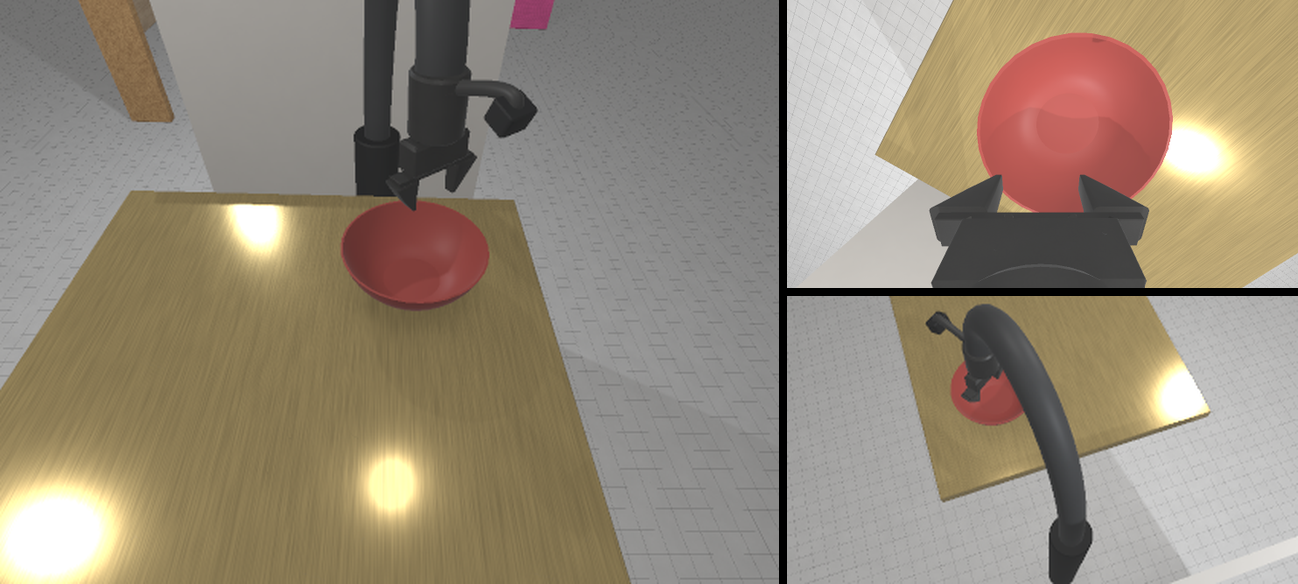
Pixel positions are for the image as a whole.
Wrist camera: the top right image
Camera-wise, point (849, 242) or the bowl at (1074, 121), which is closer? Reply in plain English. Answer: Of point (849, 242) and the bowl at (1074, 121), the one in front from the camera's view is the bowl at (1074, 121).
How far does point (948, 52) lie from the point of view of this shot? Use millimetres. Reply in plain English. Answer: Point (948, 52) sits 229 mm from the camera.
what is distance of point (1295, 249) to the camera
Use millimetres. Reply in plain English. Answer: Point (1295, 249) has a depth from the camera of 335 mm.
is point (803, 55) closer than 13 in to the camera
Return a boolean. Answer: false
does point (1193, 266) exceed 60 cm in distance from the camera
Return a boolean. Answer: false
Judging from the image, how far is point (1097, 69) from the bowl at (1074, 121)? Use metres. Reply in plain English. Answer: The direct distance between point (1097, 69) and the bowl at (1074, 121) works out to 0.07 m.
